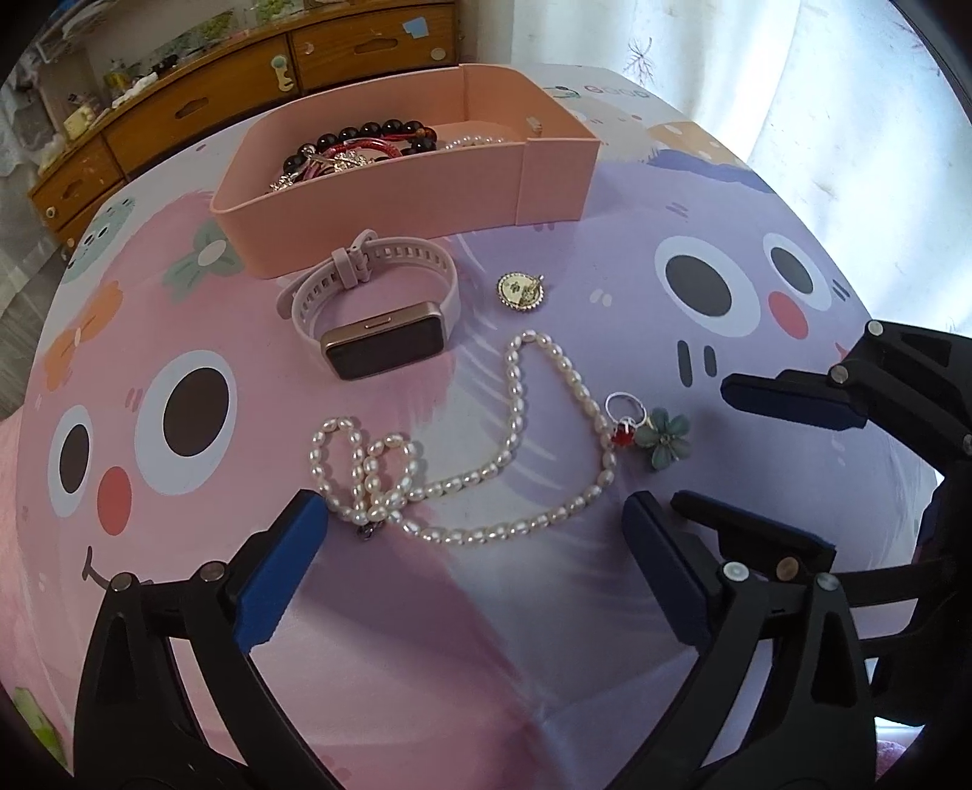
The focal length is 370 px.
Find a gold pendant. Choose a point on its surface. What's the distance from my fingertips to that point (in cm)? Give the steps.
Where the fingertips would meet: at (475, 478), depth ≈ 13.1 cm
Gold pendant: at (521, 292), depth ≈ 15.1 cm
Forward = object depth - fingertip depth = 15.1 - 13.1 = 2.0 cm
Right of the fingertips ≈ 1.9 cm
Down from the fingertips ≈ -7.2 cm
Distance = √(forward² + right² + down²) = √(2.0² + 1.9² + (-7.2)²) = 7.7 cm
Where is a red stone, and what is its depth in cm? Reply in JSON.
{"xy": [622, 419], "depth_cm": 13.1}
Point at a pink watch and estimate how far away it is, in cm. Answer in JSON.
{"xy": [389, 341], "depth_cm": 12.5}
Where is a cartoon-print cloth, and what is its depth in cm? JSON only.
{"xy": [182, 304], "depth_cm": 15.7}
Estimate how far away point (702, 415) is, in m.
0.132
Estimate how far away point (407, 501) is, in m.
0.118
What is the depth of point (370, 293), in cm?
15.6
